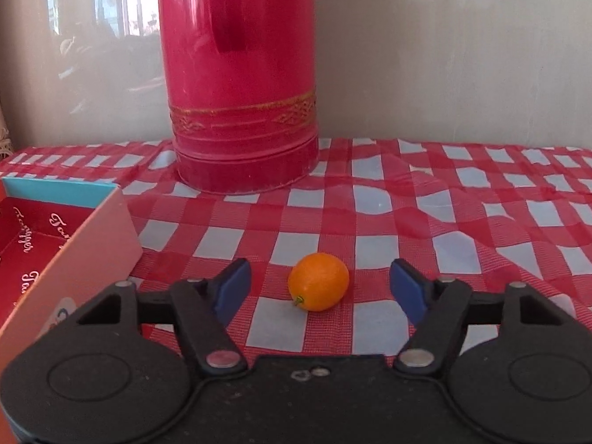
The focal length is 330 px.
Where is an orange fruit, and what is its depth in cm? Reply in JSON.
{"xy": [318, 280], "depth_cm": 16.5}
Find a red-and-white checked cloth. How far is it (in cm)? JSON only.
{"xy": [582, 225], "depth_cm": 22.8}
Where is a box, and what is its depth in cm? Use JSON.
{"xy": [54, 243], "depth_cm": 20.9}
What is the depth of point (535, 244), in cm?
21.2
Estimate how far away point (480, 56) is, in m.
0.35
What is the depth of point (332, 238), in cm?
23.2
